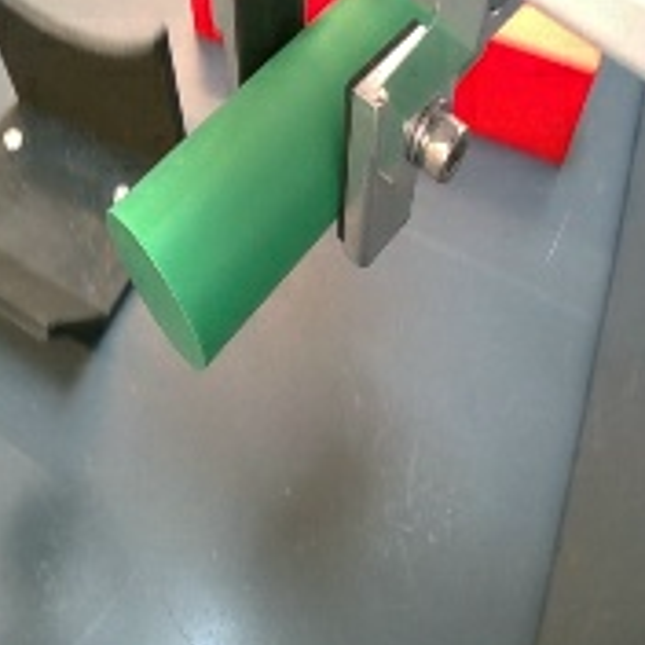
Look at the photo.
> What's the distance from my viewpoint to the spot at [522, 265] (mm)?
Maybe 284 millimetres.
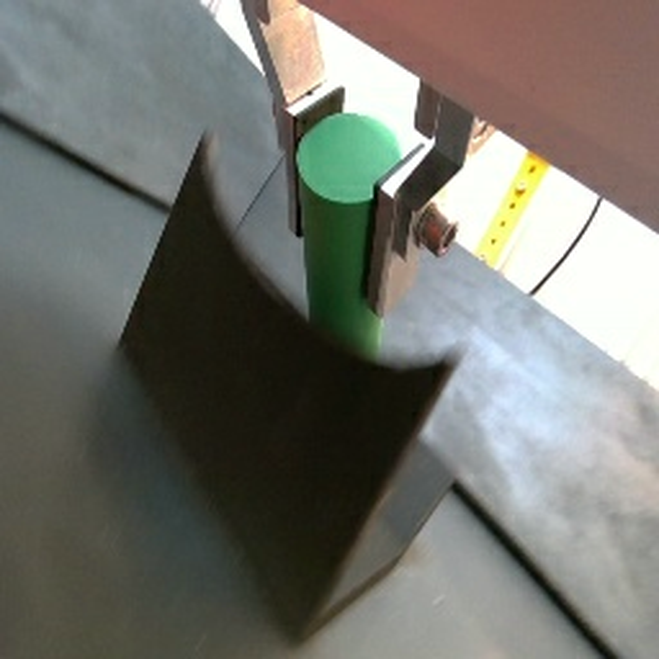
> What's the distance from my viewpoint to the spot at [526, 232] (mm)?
Maybe 530 millimetres.
